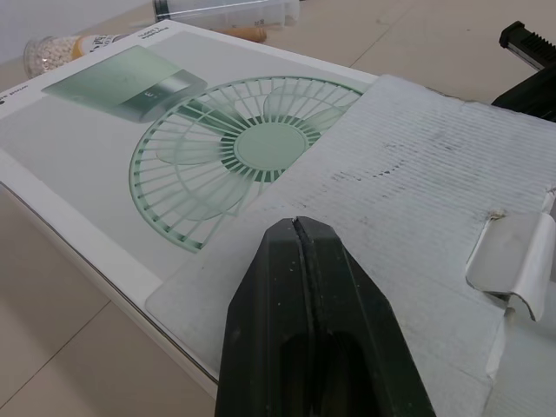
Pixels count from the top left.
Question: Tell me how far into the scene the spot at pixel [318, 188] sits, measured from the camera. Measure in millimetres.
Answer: Maybe 122 millimetres.

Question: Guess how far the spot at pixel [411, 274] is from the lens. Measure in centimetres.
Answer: I'd say 9.7 centimetres.

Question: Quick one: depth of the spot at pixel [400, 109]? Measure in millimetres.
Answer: 151 millimetres, roughly.

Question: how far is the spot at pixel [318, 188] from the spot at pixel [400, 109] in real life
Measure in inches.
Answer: Somewhere around 2.4 inches.

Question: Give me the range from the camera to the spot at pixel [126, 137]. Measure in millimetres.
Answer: 150 millimetres or so.

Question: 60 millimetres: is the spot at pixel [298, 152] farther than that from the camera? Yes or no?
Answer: yes

